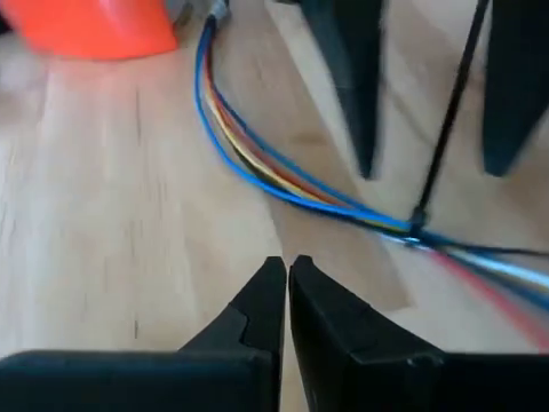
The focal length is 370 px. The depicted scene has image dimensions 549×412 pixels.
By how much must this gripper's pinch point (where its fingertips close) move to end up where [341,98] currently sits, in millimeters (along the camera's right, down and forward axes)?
(20, -56, 18)

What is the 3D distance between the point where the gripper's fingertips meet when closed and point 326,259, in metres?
0.06

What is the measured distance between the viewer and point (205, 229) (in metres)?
0.18

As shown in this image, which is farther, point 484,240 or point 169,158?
point 169,158

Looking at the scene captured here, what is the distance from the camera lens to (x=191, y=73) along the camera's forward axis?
0.25 meters

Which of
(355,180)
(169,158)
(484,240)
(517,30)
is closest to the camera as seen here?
(517,30)

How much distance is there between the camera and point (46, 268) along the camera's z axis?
0.604 ft

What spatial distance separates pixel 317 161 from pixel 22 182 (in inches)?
7.11

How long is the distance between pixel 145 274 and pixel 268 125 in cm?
10.5

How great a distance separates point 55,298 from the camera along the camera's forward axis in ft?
0.57

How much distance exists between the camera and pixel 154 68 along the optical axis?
0.26 m

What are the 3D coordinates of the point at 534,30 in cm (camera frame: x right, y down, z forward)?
(8.0, -5.4, 12.0)

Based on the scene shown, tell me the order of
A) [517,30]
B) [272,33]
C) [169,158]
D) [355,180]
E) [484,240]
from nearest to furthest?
[517,30] → [484,240] → [355,180] → [169,158] → [272,33]

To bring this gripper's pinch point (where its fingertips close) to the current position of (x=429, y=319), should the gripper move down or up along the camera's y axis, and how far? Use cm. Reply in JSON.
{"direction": "down", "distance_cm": 2.4}

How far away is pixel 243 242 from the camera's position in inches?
6.92

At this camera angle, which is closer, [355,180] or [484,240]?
[484,240]

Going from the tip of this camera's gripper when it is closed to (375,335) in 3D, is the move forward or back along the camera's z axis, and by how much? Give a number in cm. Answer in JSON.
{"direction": "back", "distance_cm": 4.7}

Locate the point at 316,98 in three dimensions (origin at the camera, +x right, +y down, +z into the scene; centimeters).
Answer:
(2.4, -6.2, 21.7)

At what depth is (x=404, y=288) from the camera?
0.15 meters

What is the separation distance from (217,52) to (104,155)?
10.5 cm

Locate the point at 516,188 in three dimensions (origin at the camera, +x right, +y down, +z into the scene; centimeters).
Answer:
(10.7, -0.8, 17.0)

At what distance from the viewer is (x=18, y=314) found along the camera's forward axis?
0.567 feet

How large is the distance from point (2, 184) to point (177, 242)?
13.3 cm

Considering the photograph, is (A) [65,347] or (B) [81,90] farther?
(B) [81,90]

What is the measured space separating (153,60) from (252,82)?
8.3 centimetres

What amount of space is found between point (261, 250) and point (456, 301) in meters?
0.08

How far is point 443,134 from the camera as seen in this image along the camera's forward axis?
0.19m
